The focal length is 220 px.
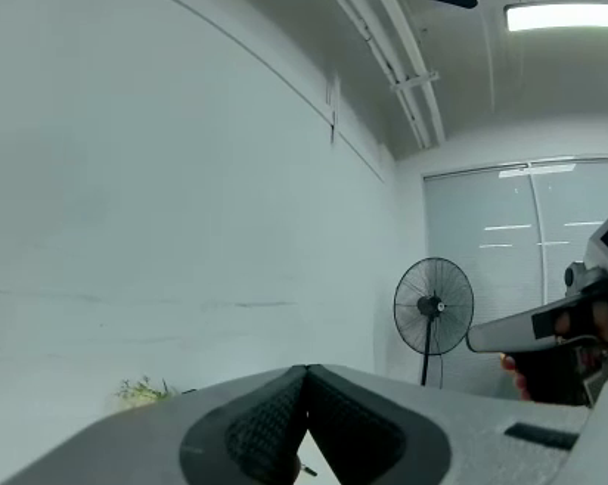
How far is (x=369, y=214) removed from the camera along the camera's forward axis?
69.06 inches

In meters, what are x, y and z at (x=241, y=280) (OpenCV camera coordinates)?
(-0.227, 0.138, 0.781)

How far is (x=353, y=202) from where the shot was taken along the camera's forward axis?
1542mm

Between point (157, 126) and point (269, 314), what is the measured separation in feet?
2.569

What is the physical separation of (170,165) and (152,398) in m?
0.648

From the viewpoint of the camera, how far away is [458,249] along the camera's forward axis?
1.971 m

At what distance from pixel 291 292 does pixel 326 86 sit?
1.496 meters

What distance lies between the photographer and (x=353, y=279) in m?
1.446

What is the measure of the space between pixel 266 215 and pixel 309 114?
0.739m

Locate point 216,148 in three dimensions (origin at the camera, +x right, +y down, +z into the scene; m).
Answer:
(-0.313, -0.343, 0.742)

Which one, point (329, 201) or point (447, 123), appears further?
point (447, 123)

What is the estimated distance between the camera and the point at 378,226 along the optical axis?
1.893 m

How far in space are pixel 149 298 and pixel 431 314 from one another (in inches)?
74.82

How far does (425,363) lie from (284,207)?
1.794 m

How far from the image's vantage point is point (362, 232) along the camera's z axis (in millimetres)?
1611

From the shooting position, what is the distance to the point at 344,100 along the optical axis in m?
1.659

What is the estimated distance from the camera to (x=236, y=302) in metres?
0.754

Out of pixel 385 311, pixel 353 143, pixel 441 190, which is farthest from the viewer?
pixel 441 190

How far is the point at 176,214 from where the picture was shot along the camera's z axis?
61.8cm

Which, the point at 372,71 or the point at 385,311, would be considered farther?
the point at 372,71

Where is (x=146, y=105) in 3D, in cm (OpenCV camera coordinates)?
(-47.9, -43.1, 54.6)

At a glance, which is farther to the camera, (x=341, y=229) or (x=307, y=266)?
(x=341, y=229)

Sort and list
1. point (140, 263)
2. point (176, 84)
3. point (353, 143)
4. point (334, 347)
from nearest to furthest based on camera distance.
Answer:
point (140, 263) → point (176, 84) → point (334, 347) → point (353, 143)
